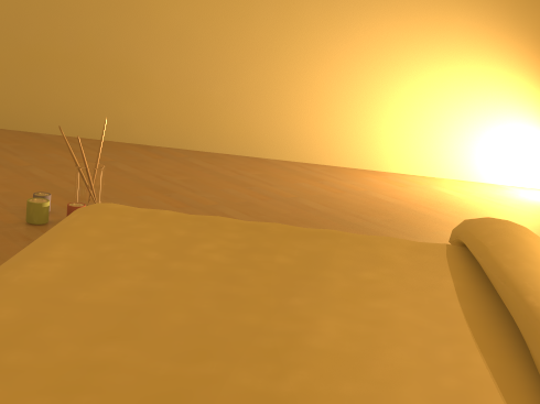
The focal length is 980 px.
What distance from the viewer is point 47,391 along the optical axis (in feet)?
3.47

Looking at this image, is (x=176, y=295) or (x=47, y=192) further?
(x=47, y=192)

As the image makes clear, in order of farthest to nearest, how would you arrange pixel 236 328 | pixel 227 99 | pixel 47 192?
pixel 227 99 → pixel 47 192 → pixel 236 328

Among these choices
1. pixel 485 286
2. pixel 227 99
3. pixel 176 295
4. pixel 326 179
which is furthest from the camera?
pixel 227 99

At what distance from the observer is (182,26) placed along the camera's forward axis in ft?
15.0

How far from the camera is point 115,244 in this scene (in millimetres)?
1594

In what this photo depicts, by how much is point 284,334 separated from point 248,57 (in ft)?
11.2

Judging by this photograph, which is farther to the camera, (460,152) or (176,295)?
(460,152)

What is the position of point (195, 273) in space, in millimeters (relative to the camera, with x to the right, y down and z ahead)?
(-112, 107, 1486)

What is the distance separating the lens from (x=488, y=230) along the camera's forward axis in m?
1.67

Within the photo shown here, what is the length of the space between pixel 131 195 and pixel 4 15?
4.93 feet

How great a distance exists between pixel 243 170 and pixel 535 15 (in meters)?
1.50

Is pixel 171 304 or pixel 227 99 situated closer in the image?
pixel 171 304

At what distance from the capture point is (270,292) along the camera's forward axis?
1435mm

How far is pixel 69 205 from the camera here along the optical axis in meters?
3.26

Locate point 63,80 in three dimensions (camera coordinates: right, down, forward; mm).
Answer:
(-1001, -587, 4714)

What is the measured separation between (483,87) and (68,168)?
1.91 metres

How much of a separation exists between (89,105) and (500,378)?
3771mm

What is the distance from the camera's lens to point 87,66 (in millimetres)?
4686

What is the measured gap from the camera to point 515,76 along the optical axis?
4448 millimetres

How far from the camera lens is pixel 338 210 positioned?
12.4 feet

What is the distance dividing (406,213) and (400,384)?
8.93ft

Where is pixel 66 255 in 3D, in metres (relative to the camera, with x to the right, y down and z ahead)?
(-0.31, 0.08, 1.51)
